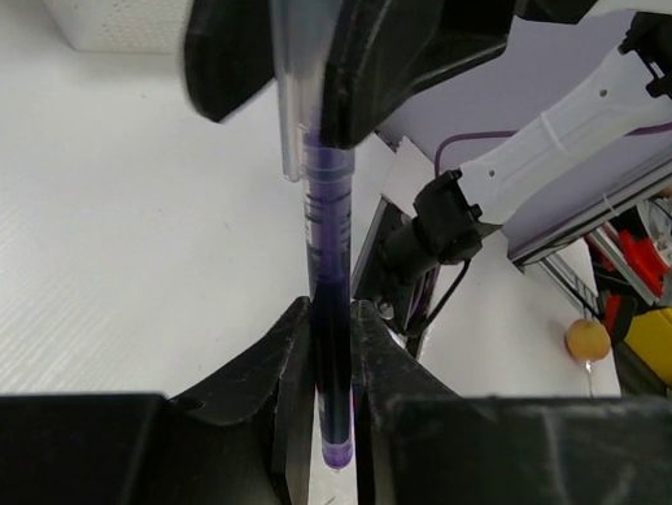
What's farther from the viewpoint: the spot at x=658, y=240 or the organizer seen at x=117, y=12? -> the spot at x=658, y=240
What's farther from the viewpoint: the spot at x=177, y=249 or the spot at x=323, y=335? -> the spot at x=177, y=249
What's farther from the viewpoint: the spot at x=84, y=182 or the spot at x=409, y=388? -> the spot at x=84, y=182
